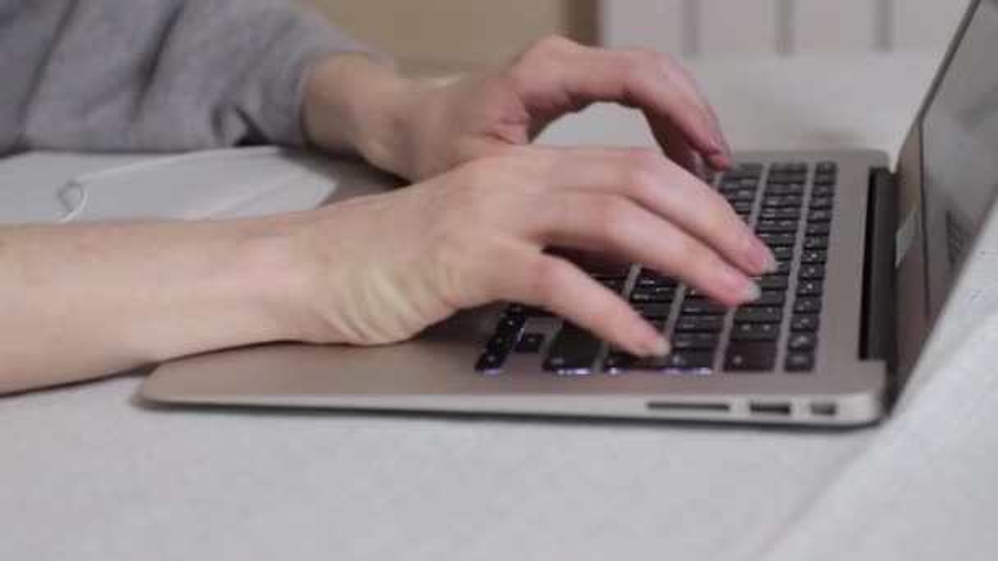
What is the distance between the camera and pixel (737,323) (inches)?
36.2 inches, roughly.
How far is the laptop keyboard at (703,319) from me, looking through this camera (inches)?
Maybe 36.6 inches.
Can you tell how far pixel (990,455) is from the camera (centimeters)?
Roughly 84.6 centimeters.
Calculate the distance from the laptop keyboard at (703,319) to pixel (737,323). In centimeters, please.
It comes to 1.6 centimeters.
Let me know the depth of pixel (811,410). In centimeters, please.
That's 85.6 centimeters.
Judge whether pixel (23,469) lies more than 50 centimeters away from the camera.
Yes
